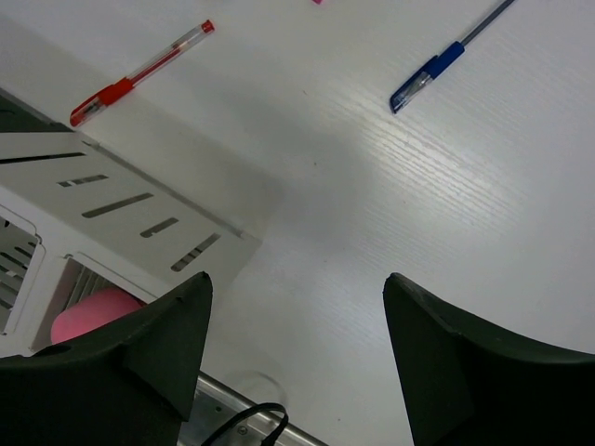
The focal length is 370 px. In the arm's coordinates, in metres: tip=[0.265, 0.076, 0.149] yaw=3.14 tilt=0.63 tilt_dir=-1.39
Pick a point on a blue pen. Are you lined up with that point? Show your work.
Blue pen: pixel (437, 65)
Going straight down, the gripper lands at: (325, 207)
Gap right in the image ≈ 0.083 m
Gap up in the image ≈ 0.110 m
Image right, in the arm's axes = (cos(yaw), sin(yaw)) = (cos(3.14), sin(3.14)) = (-1.000, 0.002)
Image up, in the arm's axes = (-sin(yaw), cos(yaw)) = (-0.002, -1.000)
Move = gap right × image right + gap up × image up = 0.083 × (-1.000, 0.002) + 0.110 × (-0.002, -1.000) = (-0.083, -0.110) m
Goal = tip + move = (0.265, 0.076) + (-0.083, -0.110) = (0.182, -0.034) m
Distance to move = √((-0.083)² + (-0.110)²) = 0.138 m
Lined up (within 0.02 m)? 0.138 ≥ 0.02, so no
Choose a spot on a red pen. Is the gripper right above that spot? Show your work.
Red pen: pixel (102, 99)
Going straight down, the gripper lands at: (325, 207)
Gap right in the image ≈ -0.186 m
Gap up in the image ≈ 0.090 m
Image right, in the arm's axes = (cos(yaw), sin(yaw)) = (cos(3.14), sin(3.14)) = (-1.000, 0.002)
Image up, in the arm's axes = (-sin(yaw), cos(yaw)) = (-0.002, -1.000)
Move = gap right × image right + gap up × image up = -0.186 × (-1.000, 0.002) + 0.090 × (-0.002, -1.000) = (0.186, -0.090) m
Goal = tip + move = (0.265, 0.076) + (0.186, -0.090) = (0.451, -0.014) m
Distance to move = √(0.186² + (-0.090)²) = 0.207 m
Lined up (within 0.02 m)? 0.207 ≥ 0.02, so no
